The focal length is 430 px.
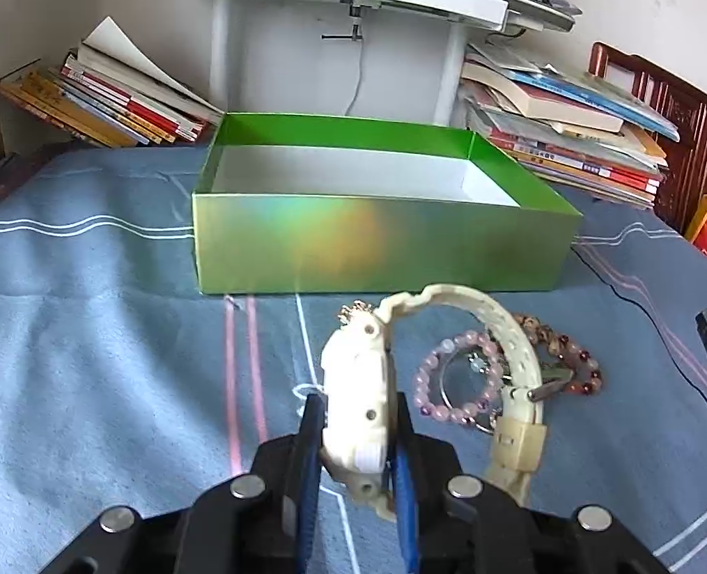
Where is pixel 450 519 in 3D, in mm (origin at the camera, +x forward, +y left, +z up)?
(72, -19, -44)

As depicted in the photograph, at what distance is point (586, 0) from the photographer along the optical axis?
0.589 m

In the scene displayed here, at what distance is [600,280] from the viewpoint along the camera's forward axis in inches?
14.38

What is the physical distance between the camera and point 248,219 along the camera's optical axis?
246 millimetres

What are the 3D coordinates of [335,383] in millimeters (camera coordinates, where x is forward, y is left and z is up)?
(99, 4, -23)

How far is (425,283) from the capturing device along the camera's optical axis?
0.990 ft

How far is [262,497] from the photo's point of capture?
7.3 cm

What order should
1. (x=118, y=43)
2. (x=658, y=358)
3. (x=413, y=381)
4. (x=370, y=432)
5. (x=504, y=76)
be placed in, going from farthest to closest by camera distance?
(x=504, y=76), (x=118, y=43), (x=658, y=358), (x=413, y=381), (x=370, y=432)

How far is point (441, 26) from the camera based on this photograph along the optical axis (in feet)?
1.936

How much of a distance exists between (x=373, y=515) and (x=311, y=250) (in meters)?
0.162

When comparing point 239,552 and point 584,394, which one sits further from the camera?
point 584,394

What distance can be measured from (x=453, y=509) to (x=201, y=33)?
681mm

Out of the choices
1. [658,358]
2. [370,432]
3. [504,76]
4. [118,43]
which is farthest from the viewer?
[504,76]

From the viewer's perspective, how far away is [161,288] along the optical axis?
27.3 cm

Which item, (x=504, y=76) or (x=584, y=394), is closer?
(x=584, y=394)

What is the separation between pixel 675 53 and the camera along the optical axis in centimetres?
66.7

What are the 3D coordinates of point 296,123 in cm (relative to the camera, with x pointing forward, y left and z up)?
(41.1, 5.8, 16.6)

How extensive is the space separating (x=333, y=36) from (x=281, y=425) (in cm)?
56.4

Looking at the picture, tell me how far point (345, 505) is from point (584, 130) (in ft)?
1.733

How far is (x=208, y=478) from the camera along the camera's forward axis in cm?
17.0

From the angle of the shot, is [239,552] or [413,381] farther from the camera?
[413,381]

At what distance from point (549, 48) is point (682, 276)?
49.5 centimetres

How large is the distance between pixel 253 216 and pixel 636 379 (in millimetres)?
284
